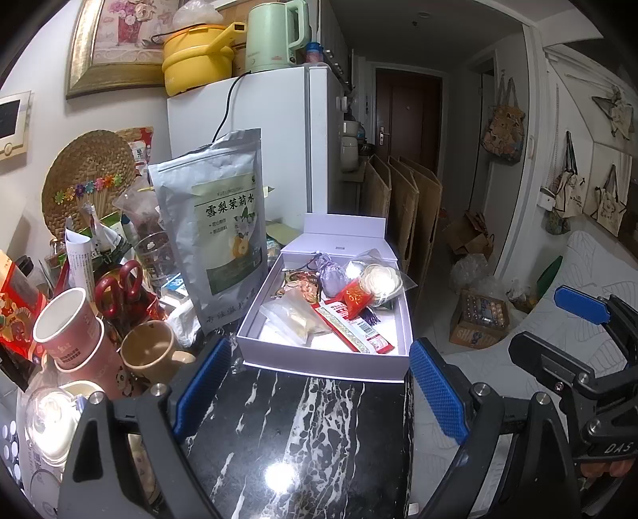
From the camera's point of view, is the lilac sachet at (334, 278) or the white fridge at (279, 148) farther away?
Looking at the white fridge at (279, 148) and the lilac sachet at (334, 278), the one further back is the white fridge.
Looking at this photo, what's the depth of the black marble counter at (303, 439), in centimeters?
The camera is separated from the black marble counter at (303, 439) by 22.8 centimeters.
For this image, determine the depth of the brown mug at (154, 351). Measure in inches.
Relative to the camera, the brown mug at (154, 351) sits at a depth of 11.1 inches.
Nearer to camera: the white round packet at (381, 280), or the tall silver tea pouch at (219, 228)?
Between the white round packet at (381, 280) and the tall silver tea pouch at (219, 228), the lens is nearest to the tall silver tea pouch.
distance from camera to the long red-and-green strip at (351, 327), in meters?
The long red-and-green strip at (351, 327) has a depth from the camera of 0.355 meters.
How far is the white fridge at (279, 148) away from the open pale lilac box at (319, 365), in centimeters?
The direct distance between the white fridge at (279, 148) and the open pale lilac box at (319, 365) works out to 52.7 centimeters.
